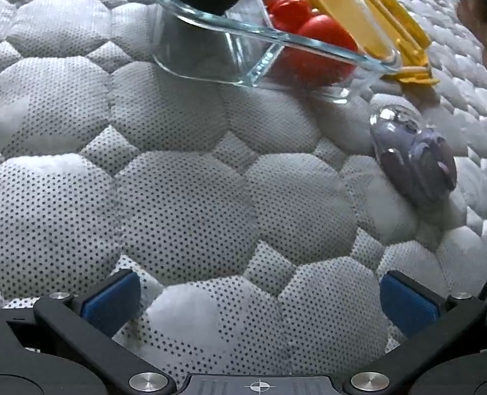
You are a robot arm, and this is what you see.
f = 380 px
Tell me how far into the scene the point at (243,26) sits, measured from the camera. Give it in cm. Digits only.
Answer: 18.8
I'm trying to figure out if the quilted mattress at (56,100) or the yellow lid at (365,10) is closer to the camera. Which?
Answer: quilted mattress
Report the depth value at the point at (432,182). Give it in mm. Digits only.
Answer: 253
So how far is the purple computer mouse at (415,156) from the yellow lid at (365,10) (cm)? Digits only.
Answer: 13.9
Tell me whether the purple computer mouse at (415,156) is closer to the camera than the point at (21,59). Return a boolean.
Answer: False
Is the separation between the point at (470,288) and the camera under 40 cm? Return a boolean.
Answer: True
